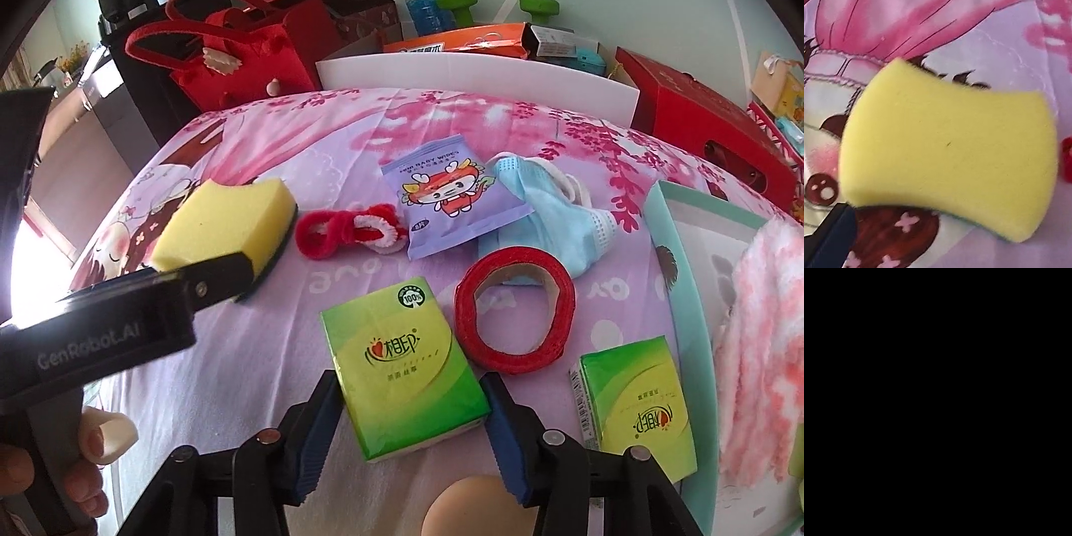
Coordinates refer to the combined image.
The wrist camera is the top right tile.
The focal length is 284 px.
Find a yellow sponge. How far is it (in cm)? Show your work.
Location: (951, 166)
Edge pixels: (845, 126), (1057, 172)
Size in pixels = √((1057 - 845)² + (172 - 126)²) = 217 px
Actual size ≈ 9.9 cm
Depth = focal length × actual size / size in pixels = 284 × 9.9 / 217 = 13.0 cm
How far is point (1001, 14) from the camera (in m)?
0.232
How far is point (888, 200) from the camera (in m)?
0.116
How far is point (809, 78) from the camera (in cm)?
16.6
